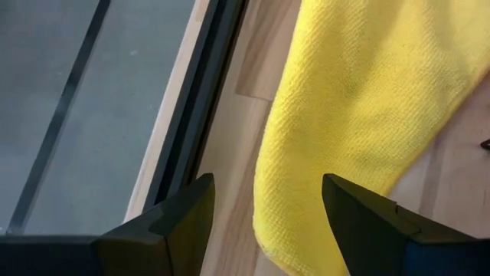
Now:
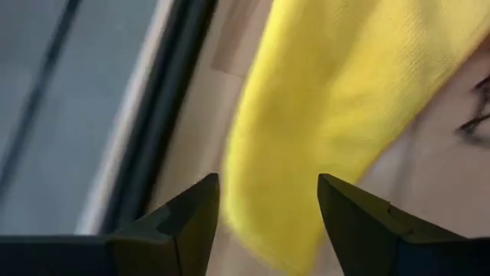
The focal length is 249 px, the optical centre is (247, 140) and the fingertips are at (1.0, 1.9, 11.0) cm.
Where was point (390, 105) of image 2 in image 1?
[410, 124]
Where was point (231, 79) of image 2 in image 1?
[255, 103]
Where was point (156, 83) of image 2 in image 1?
[185, 108]
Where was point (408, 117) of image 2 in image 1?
[428, 136]
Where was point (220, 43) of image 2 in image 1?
[243, 69]
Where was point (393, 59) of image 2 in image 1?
[410, 80]
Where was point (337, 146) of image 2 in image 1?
[360, 163]
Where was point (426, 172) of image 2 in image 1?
[449, 189]
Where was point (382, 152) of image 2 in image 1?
[405, 170]
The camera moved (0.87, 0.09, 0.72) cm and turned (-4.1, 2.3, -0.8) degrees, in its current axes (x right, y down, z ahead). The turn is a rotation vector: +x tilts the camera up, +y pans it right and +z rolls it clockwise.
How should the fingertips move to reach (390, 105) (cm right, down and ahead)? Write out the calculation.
Same point in image 1: (410, 124)
Lens distortion: small
With the camera's turn undone = (410, 124) rotated by (4.1, -2.3, 0.8) degrees = (397, 109)
Shift in x = 397 - 390 = 7 px, too small to triangulate
Depth: about 13.0 cm
Right of the camera = (x - centre x) * depth / focal length = (390 - 247) * 13.0 / 249 = 7.5 cm
Down from the camera = (y - centre y) * depth / focal length = (105 - 140) * 13.0 / 249 = -1.8 cm
From the fingertips = (right, down, depth) - fingertips = (7.5, -1.8, 13.0) - (1.0, 1.9, 11.0) = (6.5, -3.7, 2.0) cm
Is that point where the fingertips would close? no
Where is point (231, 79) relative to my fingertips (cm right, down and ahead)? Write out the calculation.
Same point in image 1: (255, 103)
Lens distortion: small
With the camera's turn undone = (255, 103) rotated by (4.1, -2.3, 0.8) degrees = (246, 85)
Shift in x = 246 - 231 = 15 px
Pixels from centre = 246 - 247 = -1 px
Depth = (focal length * move right - pixels from centre * move ahead) / shift = (249 * 0.87 - (-1) * 0.72) / 15 = (216.63 - (-0.72)) / 15 = 217.35 / 15 = 14.5 cm
Right of the camera = (x - centre x) * depth / focal length = (231 - 247) * 14.5 / 249 = -0.9 cm
Down from the camera = (y - centre y) * depth / focal length = (79 - 140) * 14.5 / 249 = -3.6 cm
From the fingertips = (right, down, depth) - fingertips = (-0.9, -3.6, 14.5) - (1.0, 1.9, 11.0) = (-1.9, -5.5, 3.5) cm
Is that point where the fingertips would close? no
